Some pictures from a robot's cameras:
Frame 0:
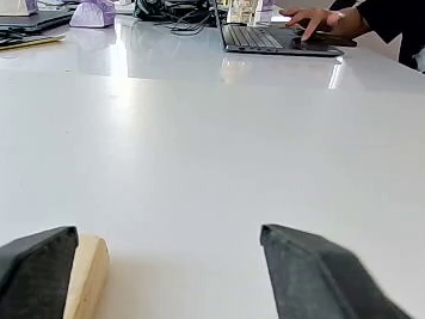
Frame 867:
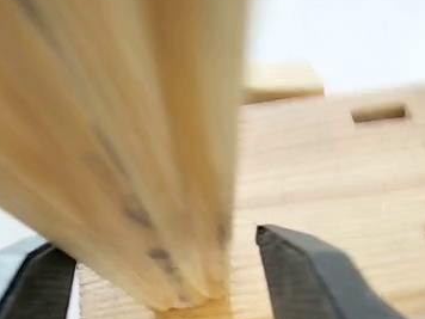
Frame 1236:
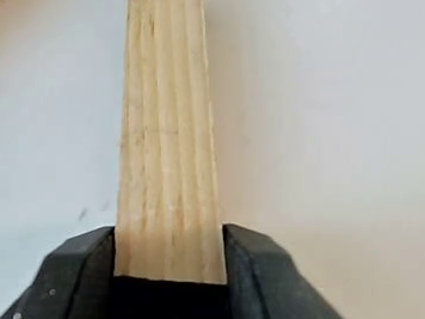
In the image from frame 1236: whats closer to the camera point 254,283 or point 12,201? Point 254,283.
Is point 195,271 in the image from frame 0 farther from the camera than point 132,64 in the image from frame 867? Yes.
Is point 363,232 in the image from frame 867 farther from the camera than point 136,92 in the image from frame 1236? Yes.
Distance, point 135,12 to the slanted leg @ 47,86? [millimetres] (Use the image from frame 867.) 13 mm.
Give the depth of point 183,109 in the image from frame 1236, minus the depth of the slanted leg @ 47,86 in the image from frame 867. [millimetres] 71 mm.
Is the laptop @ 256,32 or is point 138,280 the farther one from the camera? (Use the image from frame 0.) The laptop @ 256,32.
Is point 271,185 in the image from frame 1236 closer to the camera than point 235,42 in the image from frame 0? Yes.
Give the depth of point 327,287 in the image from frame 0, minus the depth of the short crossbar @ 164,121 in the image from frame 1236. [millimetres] -47 mm.
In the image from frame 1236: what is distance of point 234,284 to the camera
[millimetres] 78 mm.
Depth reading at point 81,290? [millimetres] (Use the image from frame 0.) 141 mm.
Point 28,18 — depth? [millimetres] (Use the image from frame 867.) 37 mm.
